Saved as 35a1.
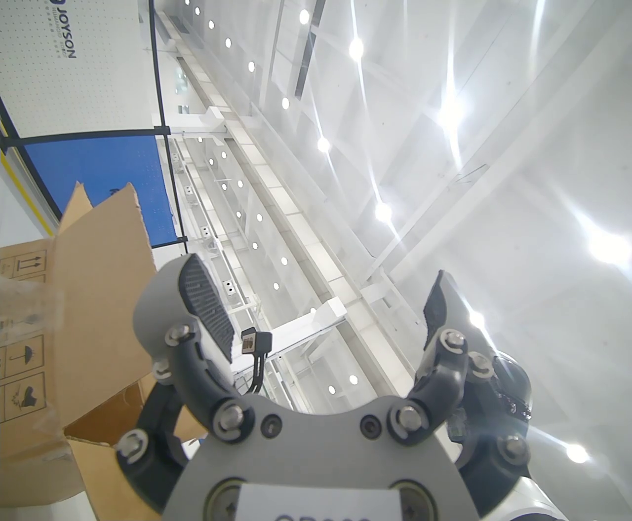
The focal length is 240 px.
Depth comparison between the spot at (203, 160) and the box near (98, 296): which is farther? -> The spot at (203, 160).
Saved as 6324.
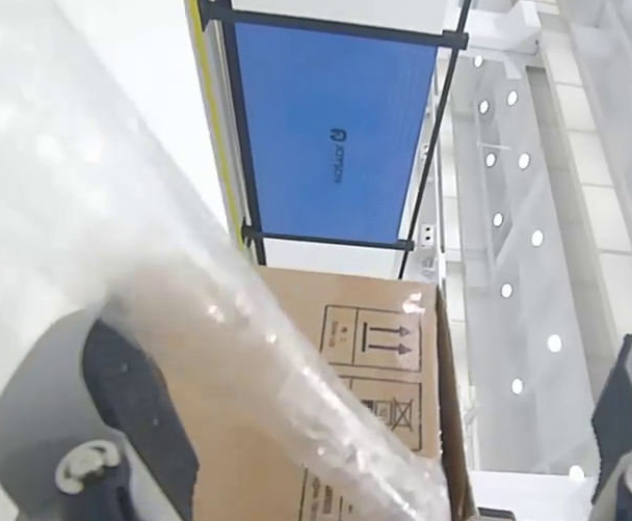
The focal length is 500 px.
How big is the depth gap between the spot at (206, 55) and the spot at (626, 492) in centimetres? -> About 240.6 cm.
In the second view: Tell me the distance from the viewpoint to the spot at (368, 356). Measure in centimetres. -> About 22.6 cm.
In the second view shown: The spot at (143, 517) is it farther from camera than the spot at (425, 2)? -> No.
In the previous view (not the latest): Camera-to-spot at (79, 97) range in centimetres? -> About 150.3 cm.
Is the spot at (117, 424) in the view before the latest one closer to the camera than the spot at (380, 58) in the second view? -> Yes.
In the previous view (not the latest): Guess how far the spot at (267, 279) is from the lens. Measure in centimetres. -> About 630.7 cm.
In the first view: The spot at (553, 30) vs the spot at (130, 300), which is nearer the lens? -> The spot at (130, 300).
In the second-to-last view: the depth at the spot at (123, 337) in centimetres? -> About 20.3 cm.
